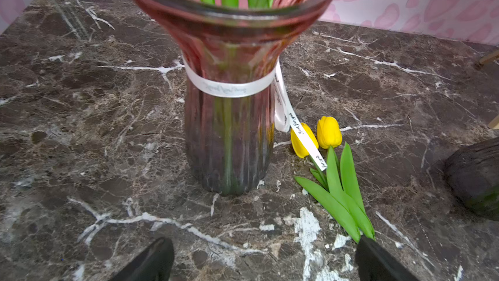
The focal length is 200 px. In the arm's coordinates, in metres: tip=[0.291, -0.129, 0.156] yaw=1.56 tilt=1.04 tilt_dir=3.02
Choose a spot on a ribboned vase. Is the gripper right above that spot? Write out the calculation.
Ribboned vase: at (230, 132)
Where the gripper would land: (238, 259)
Offset right in the picture ≈ -0.023 m
Offset up in the picture ≈ 0.072 m
Picture right, in the arm's axes = (cos(yaw), sin(yaw)) = (cos(1.56), sin(1.56)) = (0.011, 1.000)
Picture up, in the arm's axes = (-sin(yaw), cos(yaw)) = (-1.000, 0.011)
Move = offset right * picture right + offset up * picture up = -0.023 * (0.011, 1.000) + 0.072 * (-1.000, 0.011) = (-0.072, -0.022) m
New position = tip + move = (0.291, -0.129) + (-0.072, -0.022) = (0.219, -0.151) m
Distance to move = sqrt((-0.072)^2 + (-0.022)^2) = 0.075 m
Lined up (within 0.02 m)? 0.075 >= 0.02, so no
